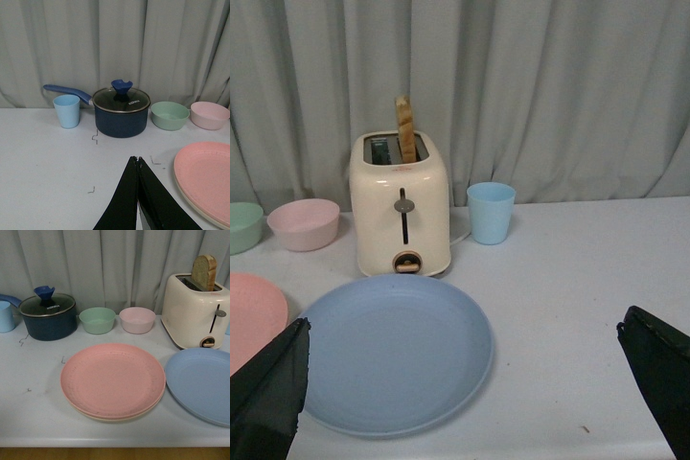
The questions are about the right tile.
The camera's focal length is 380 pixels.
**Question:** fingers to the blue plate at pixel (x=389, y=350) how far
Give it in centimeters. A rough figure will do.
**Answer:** The blue plate at pixel (x=389, y=350) is 36 cm away.

